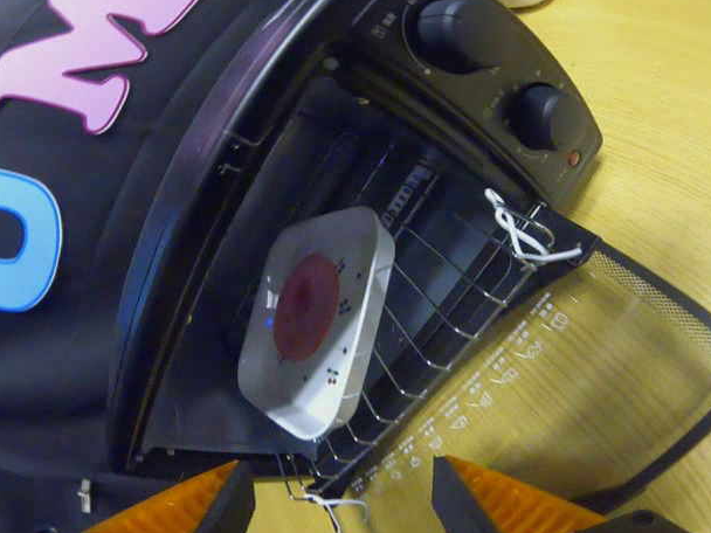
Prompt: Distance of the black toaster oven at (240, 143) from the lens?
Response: 4.4 inches

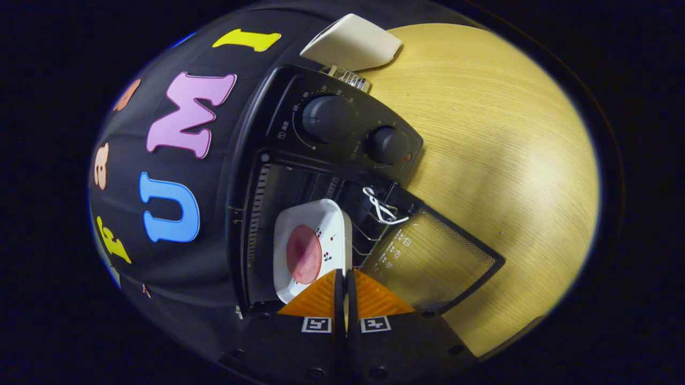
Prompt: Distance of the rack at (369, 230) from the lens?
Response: 8.1 inches

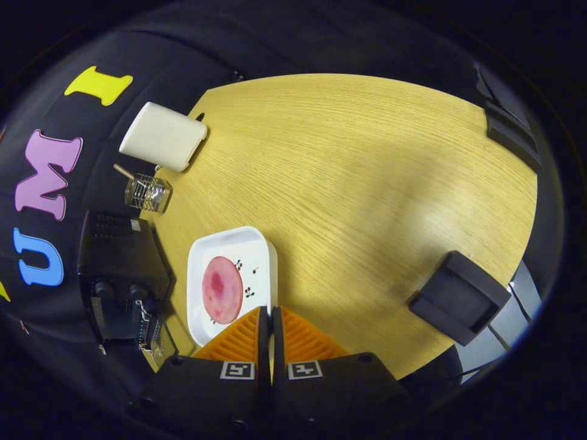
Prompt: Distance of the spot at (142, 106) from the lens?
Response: 17.5 inches

